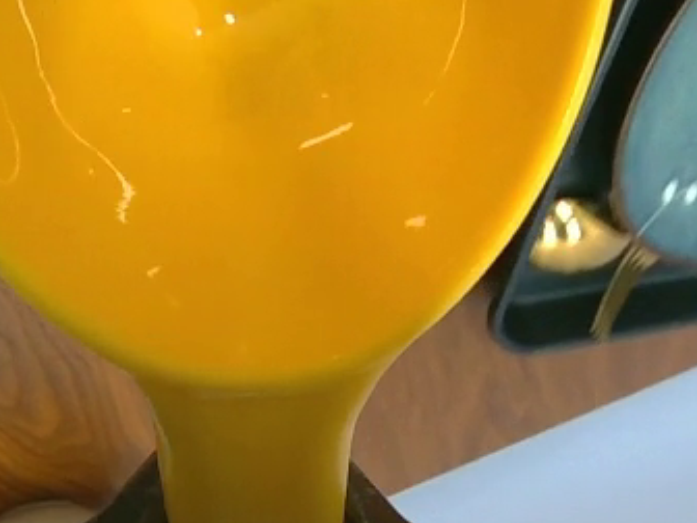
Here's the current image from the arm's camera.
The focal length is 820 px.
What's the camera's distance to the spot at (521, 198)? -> roughly 8.4 centimeters
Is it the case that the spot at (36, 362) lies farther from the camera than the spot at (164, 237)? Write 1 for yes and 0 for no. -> 1
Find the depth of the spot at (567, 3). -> roughly 7.8 centimeters
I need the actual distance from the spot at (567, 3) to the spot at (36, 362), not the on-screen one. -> roughly 30.2 centimeters
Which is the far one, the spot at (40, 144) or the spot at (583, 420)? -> the spot at (583, 420)
